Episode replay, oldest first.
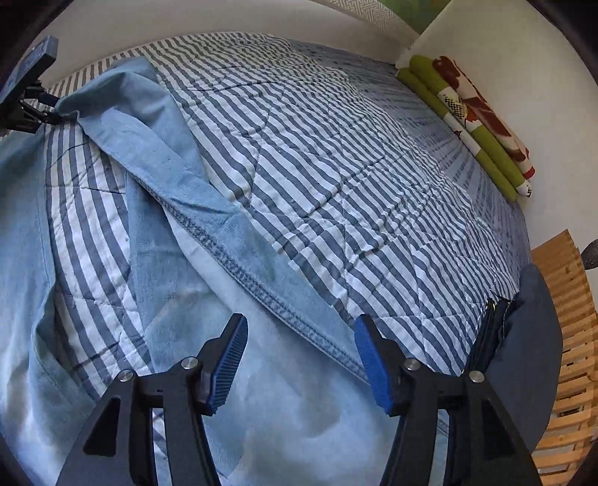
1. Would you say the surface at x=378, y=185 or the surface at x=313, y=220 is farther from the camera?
the surface at x=378, y=185
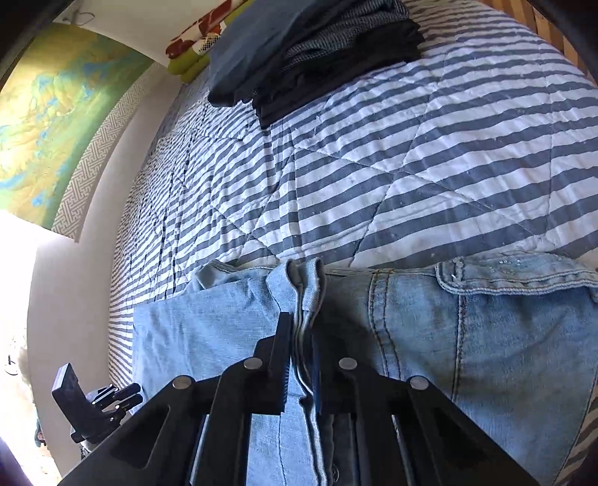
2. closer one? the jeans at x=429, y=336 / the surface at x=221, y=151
the jeans at x=429, y=336
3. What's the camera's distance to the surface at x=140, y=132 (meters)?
0.988 metres
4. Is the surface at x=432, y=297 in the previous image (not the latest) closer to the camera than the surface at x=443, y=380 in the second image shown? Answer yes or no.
no
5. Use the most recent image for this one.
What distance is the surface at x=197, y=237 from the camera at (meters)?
0.291 metres
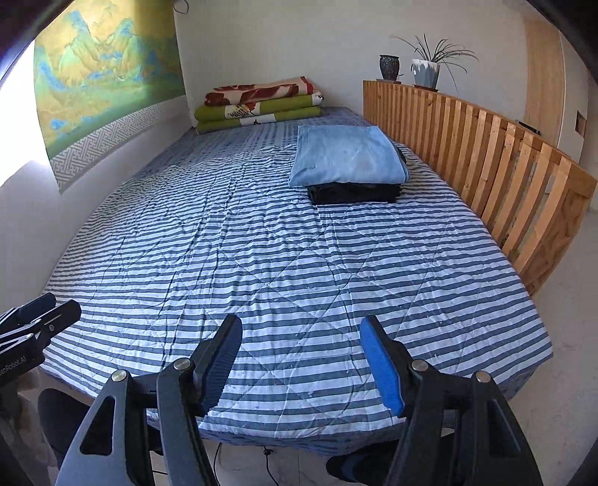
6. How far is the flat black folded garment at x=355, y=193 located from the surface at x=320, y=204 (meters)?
0.088 metres
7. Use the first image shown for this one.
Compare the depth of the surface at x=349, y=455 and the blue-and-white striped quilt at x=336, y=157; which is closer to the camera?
the surface at x=349, y=455
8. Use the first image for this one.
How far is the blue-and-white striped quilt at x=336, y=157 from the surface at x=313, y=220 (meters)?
0.125 metres
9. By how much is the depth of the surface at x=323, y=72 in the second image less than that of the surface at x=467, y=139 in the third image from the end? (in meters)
0.630 metres
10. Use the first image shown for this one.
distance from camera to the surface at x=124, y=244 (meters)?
0.161 metres
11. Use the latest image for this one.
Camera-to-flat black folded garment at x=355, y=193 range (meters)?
0.515 metres
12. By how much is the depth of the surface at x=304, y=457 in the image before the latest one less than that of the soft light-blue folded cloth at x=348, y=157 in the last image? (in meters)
0.357 metres
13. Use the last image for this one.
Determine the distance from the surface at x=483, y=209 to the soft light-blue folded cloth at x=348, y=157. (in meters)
0.406 metres
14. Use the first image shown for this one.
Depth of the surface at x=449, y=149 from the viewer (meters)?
0.643 metres
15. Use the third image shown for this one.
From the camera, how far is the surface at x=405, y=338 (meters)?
0.291 metres
